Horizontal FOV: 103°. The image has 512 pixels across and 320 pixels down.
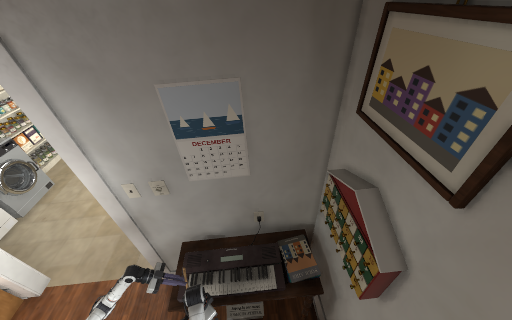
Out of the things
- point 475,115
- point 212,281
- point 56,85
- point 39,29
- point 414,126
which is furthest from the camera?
point 212,281

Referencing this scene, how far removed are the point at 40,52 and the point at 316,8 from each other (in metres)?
0.987

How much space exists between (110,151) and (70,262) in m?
1.994

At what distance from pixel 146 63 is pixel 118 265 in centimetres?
217.3

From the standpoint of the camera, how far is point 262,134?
3.343 ft

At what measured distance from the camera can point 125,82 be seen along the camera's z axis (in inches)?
32.11

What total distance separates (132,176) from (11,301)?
196.9 centimetres

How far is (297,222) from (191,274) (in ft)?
2.584

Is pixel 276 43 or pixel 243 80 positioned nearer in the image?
pixel 276 43

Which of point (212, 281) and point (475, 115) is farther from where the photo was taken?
point (212, 281)

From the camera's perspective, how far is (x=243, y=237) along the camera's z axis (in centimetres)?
148.2

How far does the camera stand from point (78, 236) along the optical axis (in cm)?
237.3

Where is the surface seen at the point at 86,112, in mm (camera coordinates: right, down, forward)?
(-725, -203, 878)

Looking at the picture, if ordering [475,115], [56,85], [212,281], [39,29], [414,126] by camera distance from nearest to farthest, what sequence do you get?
[475,115] → [414,126] → [39,29] → [56,85] → [212,281]

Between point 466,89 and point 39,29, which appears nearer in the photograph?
point 466,89

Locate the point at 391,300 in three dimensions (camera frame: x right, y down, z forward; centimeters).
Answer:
(47.1, 48.9, 71.5)

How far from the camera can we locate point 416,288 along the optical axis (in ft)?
1.946

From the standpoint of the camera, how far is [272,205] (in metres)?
1.373

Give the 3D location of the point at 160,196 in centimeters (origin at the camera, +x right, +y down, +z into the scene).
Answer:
(-57.3, 21.9, 123.3)

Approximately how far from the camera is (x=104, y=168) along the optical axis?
1070 millimetres

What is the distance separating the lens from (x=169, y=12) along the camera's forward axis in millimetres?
689

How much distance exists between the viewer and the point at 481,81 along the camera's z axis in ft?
1.217

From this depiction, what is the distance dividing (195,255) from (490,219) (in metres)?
1.363
